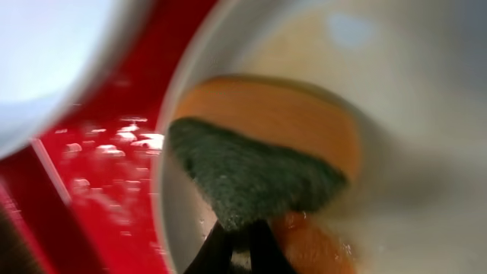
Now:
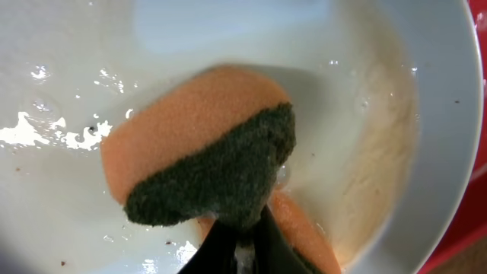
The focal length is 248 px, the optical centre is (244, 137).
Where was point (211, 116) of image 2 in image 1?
moved
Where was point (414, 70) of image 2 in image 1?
out of view
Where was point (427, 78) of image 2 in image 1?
out of view
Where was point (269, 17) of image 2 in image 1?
out of view
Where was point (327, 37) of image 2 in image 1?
out of view
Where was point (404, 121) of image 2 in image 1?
out of view
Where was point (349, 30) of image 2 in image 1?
out of view
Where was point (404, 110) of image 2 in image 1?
out of view
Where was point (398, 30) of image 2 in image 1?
out of view
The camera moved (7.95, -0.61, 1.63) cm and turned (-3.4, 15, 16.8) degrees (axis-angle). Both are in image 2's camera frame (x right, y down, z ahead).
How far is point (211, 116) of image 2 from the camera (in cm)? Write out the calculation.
Match in image 1: it moved, so can't triangulate
Depth: about 8.9 cm
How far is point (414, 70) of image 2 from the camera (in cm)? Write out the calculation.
Match in image 1: out of view, so can't triangulate
Depth: about 10.4 cm
